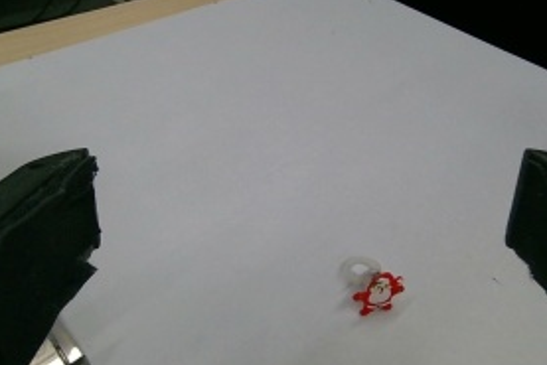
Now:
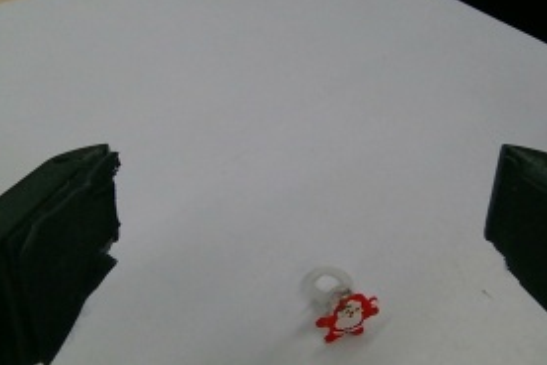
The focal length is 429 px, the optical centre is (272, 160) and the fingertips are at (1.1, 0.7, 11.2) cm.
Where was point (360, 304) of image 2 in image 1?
[389, 281]
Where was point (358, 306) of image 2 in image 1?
[387, 283]
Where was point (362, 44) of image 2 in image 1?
[381, 74]
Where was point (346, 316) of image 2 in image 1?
[377, 292]
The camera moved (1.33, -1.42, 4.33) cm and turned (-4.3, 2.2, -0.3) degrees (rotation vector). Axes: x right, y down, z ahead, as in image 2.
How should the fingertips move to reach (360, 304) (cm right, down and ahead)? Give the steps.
Same point in image 1: (389, 281)
Lens distortion: small
Corrected for the turn = (389, 281) rotated by (4.3, -2.2, 0.3) degrees = (369, 246)
Parallax in y = 246 - 304 = -58 px
Pixels from centre = 246 - 160 = 86 px
Depth = (focal length * move down - pixels from centre * move ahead) / parallax = (429 * (-1.42) - 86 * 4.33) / (-58) = (-609.18 - 372.38) / (-58) = -981.56 / (-58) = 16.9 cm
Right of the camera = (x - centre x) * depth / focal length = (360 - 272) * 16.9 / 429 = 3.5 cm
Down from the camera = (y - centre y) * depth / focal length = (304 - 160) * 16.9 / 429 = 5.7 cm
From the fingertips = (right, down, depth) - fingertips = (3.5, 5.7, 16.9) - (1.1, 0.7, 11.2) = (2.4, 5.0, 5.7) cm
Would the fingertips close on that exact spot? no
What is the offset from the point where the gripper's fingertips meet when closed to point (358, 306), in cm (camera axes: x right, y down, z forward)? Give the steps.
Same point in image 1: (387, 283)
Lens distortion: small
Corrected for the turn = (387, 283) rotated by (4.3, -2.2, 0.3) degrees = (367, 248)
Parallax in y = 248 - 306 = -58 px
Pixels from centre = 248 - 160 = 88 px
Depth = (focal length * move down - pixels from centre * move ahead) / parallax = (429 * (-1.42) - 88 * 4.33) / (-58) = (-609.18 - 381.04) / (-58) = -990.22 / (-58) = 17.1 cm
Right of the camera = (x - centre x) * depth / focal length = (358 - 272) * 17.1 / 429 = 3.4 cm
Down from the camera = (y - centre y) * depth / focal length = (306 - 160) * 17.1 / 429 = 5.8 cm
From the fingertips = (right, down, depth) - fingertips = (3.4, 5.8, 17.1) - (1.1, 0.7, 11.2) = (2.3, 5.1, 5.9) cm
Would the fingertips close on that exact spot? no
